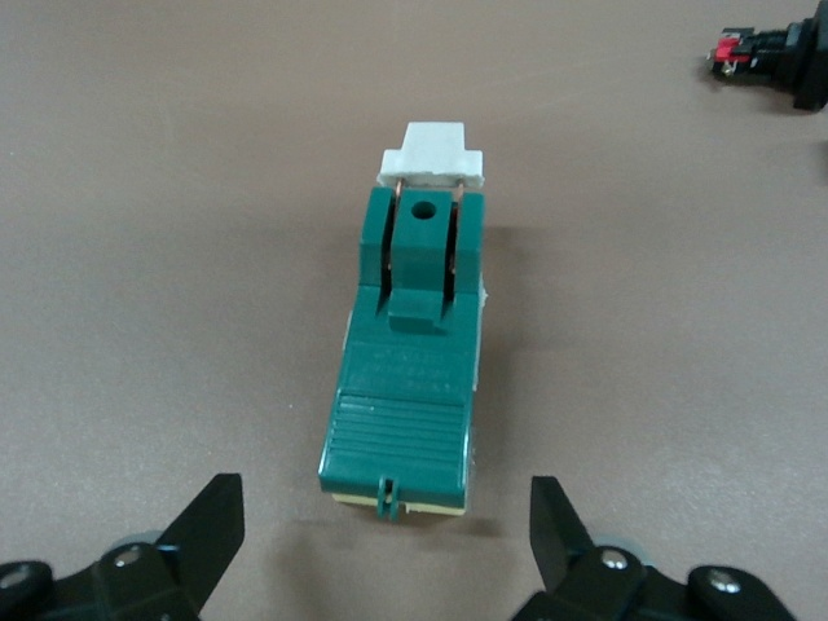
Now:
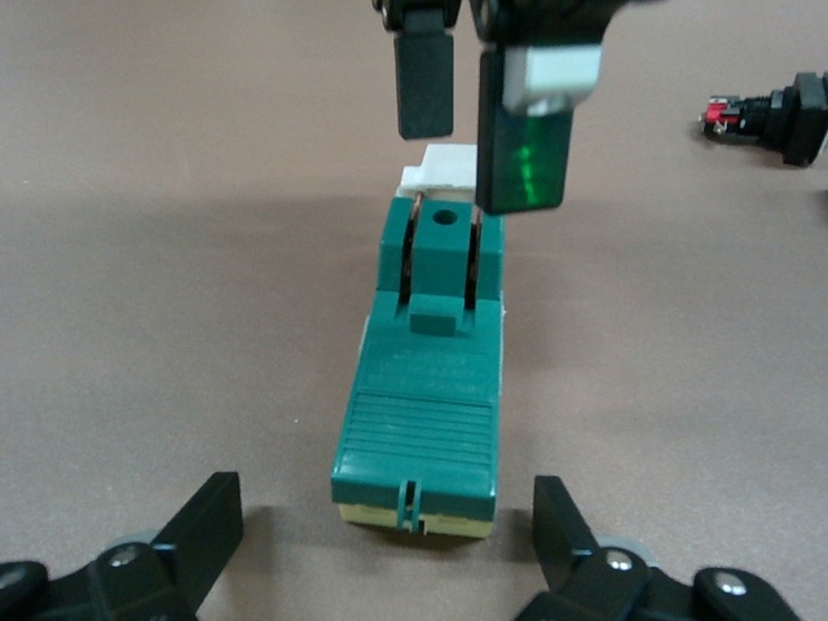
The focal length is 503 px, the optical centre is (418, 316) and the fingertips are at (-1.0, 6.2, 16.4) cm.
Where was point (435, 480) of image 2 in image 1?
[411, 478]
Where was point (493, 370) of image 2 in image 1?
[468, 368]
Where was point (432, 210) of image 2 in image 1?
[411, 202]
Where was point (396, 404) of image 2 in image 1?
[376, 404]
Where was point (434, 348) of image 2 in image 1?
[412, 347]
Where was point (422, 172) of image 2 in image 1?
[402, 157]
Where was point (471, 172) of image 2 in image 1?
[451, 157]
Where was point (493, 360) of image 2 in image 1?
[468, 358]
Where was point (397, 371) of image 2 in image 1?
[378, 372]
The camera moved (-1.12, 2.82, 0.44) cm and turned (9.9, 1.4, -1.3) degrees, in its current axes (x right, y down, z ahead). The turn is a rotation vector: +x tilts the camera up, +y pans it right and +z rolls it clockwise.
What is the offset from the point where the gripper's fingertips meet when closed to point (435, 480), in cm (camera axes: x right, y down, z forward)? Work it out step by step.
Match in image 1: (411, 478)
Lens distortion: small
With the camera's turn undone = (411, 478) rotated by (-9.9, -1.4, 1.3) degrees = (393, 580)
Disparity in y = 580 - 480 = 100 px
Pixels from centre = 580 - 316 = 264 px
Depth = (focal length · move down - pixels from centre · move ahead) / disparity = (503 · 2.82 - 264 · 0.44) / 100 = (1418.46 - 116.16) / 100 = 1302.3 / 100 = 13.0 cm
Right of the camera = (x - centre x) · depth / focal length = (435 - 418) · 13.0 / 503 = 0.4 cm
Down from the camera = (y - centre y) · depth / focal length = (480 - 316) · 13.0 / 503 = 4.2 cm
Offset = (right, down, depth) - fingertips = (0.4, 4.2, 13.0) - (-1.0, 6.2, 16.4) = (1.4, -2.0, -3.4) cm
Is that point where the fingertips would close? no
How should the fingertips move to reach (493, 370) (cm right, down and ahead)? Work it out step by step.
Match in image 1: (468, 368)
Lens distortion: small
With the camera's turn undone = (468, 368) rotated by (-9.9, -1.4, 1.3) degrees = (455, 459)
Disparity in y = 459 - 370 = 89 px
Pixels from centre = 459 - 316 = 143 px
Depth = (focal length · move down - pixels from centre · move ahead) / disparity = (503 · 2.82 - 143 · 0.44) / 89 = (1418.46 - 62.92) / 89 = 1355.54 / 89 = 15.2 cm
Right of the camera = (x - centre x) · depth / focal length = (493 - 418) · 15.2 / 503 = 2.3 cm
Down from the camera = (y - centre y) · depth / focal length = (370 - 316) · 15.2 / 503 = 1.6 cm
Offset = (right, down, depth) - fingertips = (2.3, 1.6, 15.2) - (-1.0, 6.2, 16.4) = (3.3, -4.6, -1.2) cm
Is that point where the fingertips would close? no
